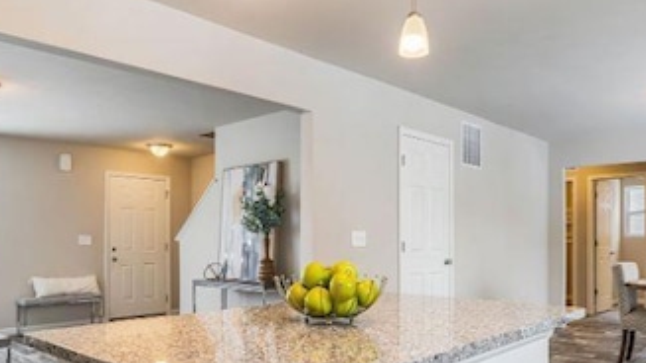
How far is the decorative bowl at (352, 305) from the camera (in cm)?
165.3
